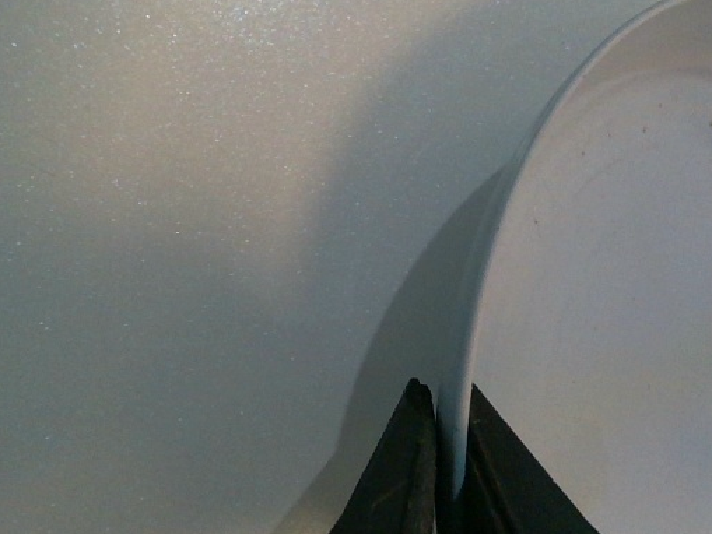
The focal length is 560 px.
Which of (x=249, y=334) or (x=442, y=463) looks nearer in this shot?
(x=442, y=463)

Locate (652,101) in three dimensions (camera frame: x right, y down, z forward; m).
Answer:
(0.071, -0.040, 0.130)

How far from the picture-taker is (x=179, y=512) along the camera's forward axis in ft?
0.34

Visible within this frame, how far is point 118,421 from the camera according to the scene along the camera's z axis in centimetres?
10.1

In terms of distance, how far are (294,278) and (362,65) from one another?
48 millimetres

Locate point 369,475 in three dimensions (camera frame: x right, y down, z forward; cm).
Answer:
(0.2, 2.8, 7.3)

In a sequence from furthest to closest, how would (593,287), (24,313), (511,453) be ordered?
(593,287), (24,313), (511,453)

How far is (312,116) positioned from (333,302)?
38mm

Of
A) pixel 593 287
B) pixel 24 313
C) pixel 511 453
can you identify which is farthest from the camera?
pixel 593 287

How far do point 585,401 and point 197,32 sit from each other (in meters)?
0.11

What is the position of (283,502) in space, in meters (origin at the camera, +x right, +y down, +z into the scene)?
(-0.014, 0.046, 0.108)

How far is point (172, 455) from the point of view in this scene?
103 mm

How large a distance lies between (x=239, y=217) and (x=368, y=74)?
0.04m

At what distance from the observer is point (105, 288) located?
10.2 cm

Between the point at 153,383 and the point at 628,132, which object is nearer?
the point at 153,383

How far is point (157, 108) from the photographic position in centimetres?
10.7

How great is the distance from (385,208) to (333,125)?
20 millimetres

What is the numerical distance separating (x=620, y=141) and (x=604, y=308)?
3.9 centimetres

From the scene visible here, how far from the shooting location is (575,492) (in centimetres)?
11.5

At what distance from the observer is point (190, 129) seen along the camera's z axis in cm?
10.8

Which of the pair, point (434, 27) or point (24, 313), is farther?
point (434, 27)

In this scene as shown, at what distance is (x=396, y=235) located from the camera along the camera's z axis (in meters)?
0.12

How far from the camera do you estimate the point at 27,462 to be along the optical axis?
97 millimetres
